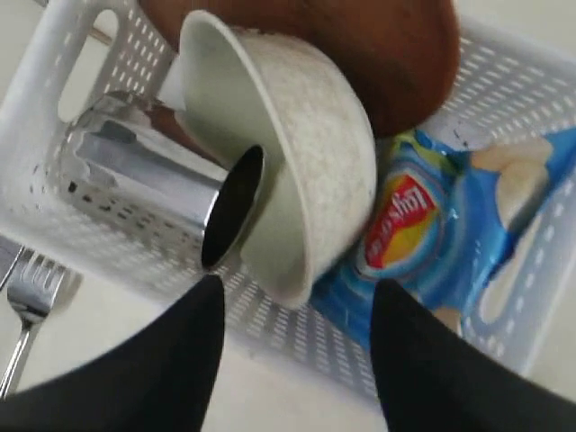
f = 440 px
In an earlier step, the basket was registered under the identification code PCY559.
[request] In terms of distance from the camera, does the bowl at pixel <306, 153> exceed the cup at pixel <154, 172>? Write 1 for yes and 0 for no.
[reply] 0
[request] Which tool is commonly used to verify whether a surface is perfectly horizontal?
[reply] A spirit level
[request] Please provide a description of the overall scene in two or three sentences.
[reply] A white basket rests on a pale surface and holds a shiny cylindrical cup, a whitish bowl tipped on its side, a brown rounded dish and a blue packet. A fork lies outside the basket on the left. Two dark gripper fingers extend into view from the bottom edge.
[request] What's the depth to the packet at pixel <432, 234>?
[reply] Estimated at 16.4 centimetres.
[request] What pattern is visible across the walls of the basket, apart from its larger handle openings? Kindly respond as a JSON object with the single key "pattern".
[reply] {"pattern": "rows of small perforations"}
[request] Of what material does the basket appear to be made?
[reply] Plastic
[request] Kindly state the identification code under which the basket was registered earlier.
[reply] The basket was registered under the identification code PCY559.
